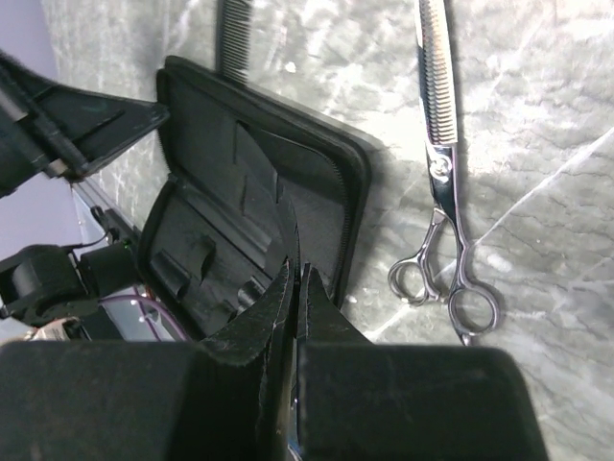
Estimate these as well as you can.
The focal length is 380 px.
**Question:** How far back from the lens is pixel (454, 301)? Answer in cm. Number only.
**Answer:** 18.2

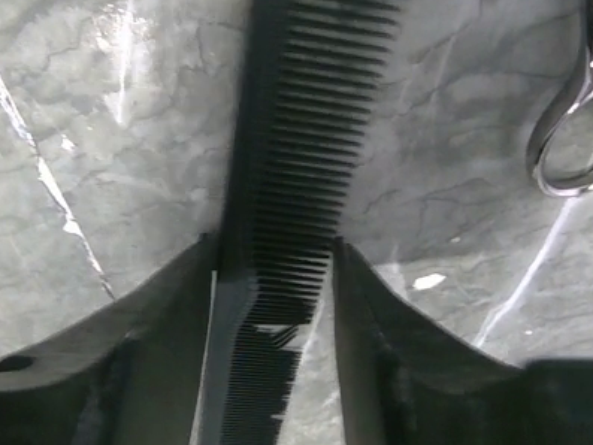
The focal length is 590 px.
**Question:** How far back from the lens is pixel (188, 423)? Answer in cm. Number only.
**Answer:** 11.1

